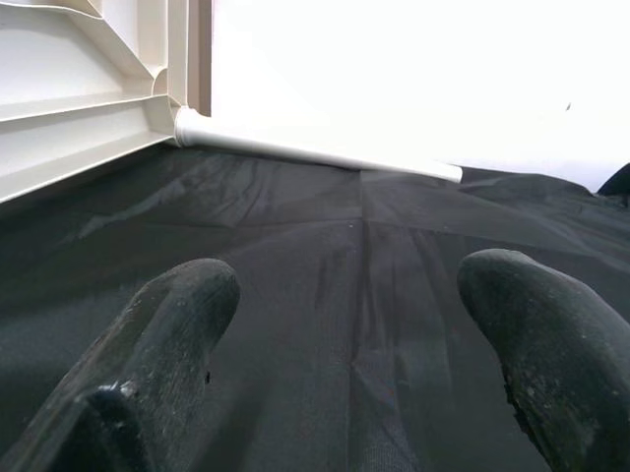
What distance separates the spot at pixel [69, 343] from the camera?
Around 17.2 centimetres.
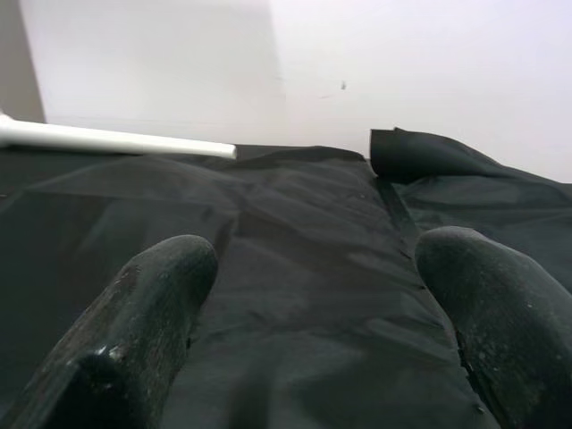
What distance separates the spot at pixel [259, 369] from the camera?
Around 17.1 centimetres.
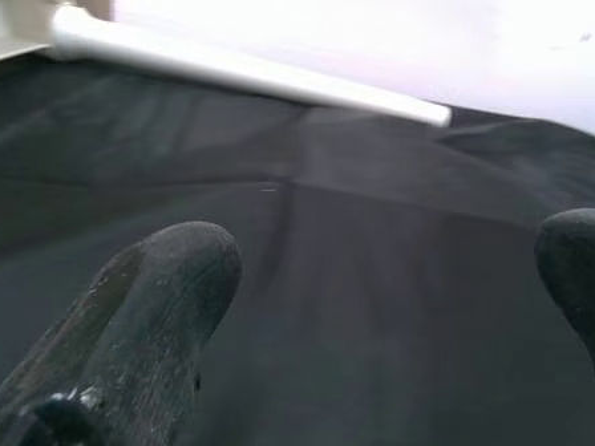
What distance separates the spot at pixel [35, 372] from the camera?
Around 6.4 centimetres.
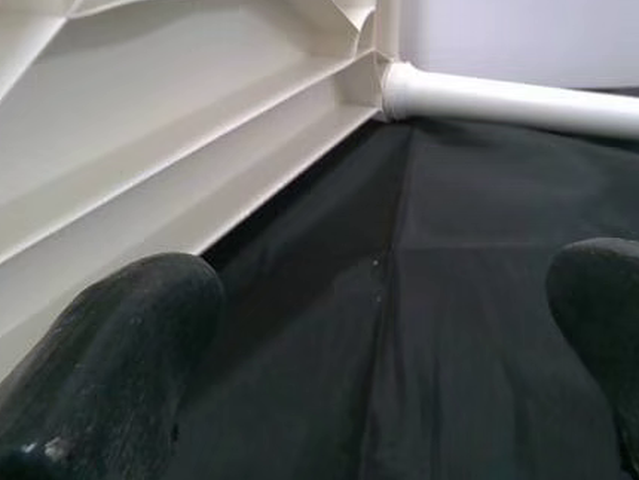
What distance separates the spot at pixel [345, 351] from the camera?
Around 25.8 centimetres.
